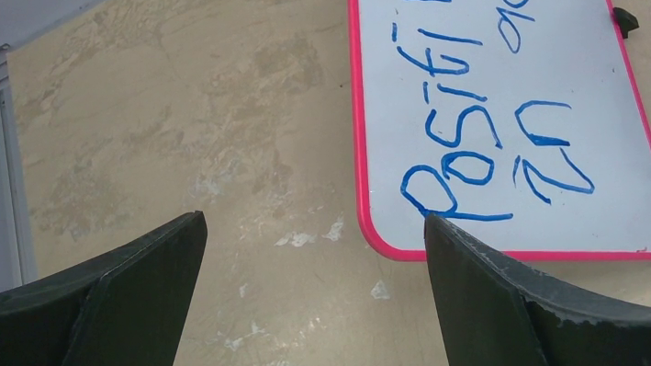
[INFO] L/R offset from the fingertips to the board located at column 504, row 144 (millimetres; use signs: + is left): -122
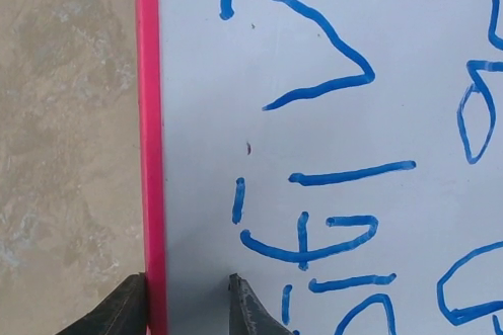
[INFO] L/R offset from the fingertips to the board located at column 388, row 111 (millimetres; positive means left): -73
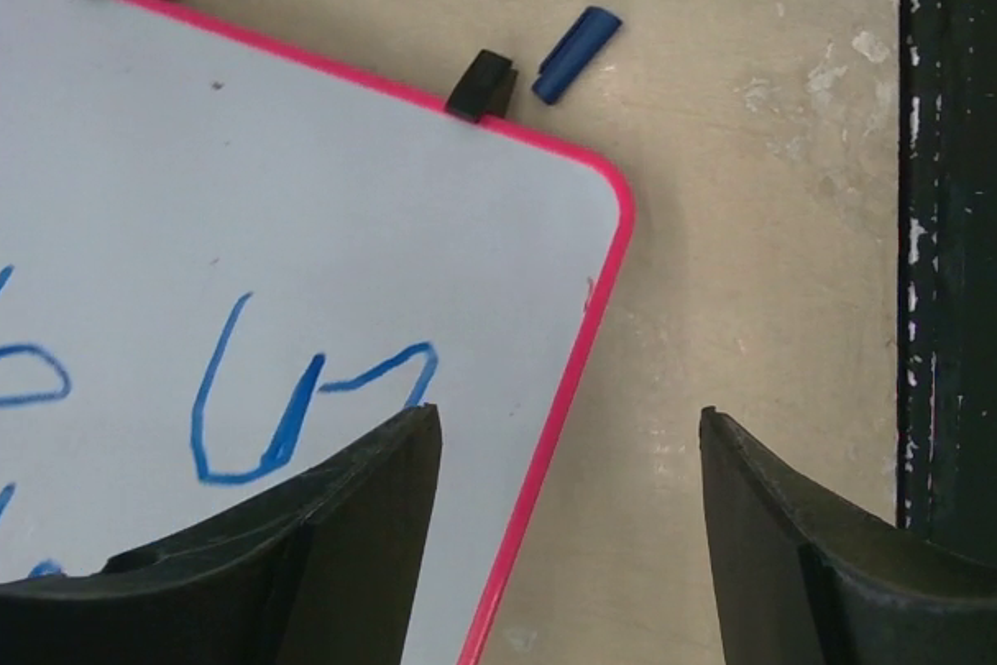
[INFO] L/R offset from the fingertips to the board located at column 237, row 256 (millimetres; positive means left): 116
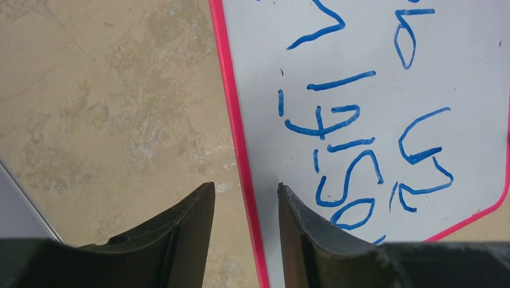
[INFO] L/R offset from the fingertips to the board located at column 365, row 81 (millimetres; positive means left): -79
